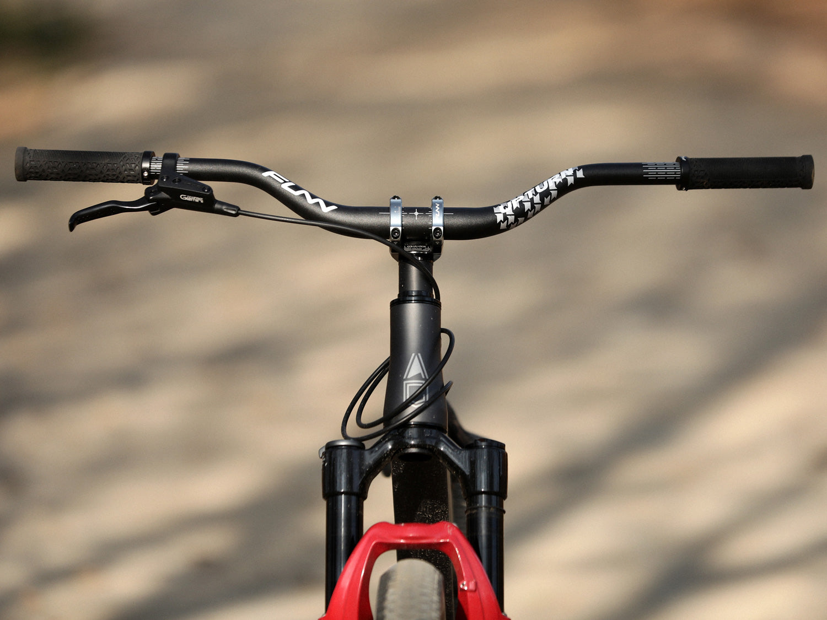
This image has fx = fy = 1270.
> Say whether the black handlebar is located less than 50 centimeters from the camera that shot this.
no
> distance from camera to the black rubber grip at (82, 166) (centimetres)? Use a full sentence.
The z-distance from the camera to the black rubber grip at (82, 166) is 123.6 centimeters.
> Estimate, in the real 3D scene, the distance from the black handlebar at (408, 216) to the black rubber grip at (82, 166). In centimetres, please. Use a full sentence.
The distance of the black handlebar at (408, 216) from the black rubber grip at (82, 166) is about 32.9 centimeters.
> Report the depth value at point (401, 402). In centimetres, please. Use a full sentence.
The estimated depth of point (401, 402) from the camera is 112.9 centimeters.
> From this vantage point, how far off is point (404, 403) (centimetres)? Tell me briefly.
Point (404, 403) sits 111.4 centimeters from the camera.
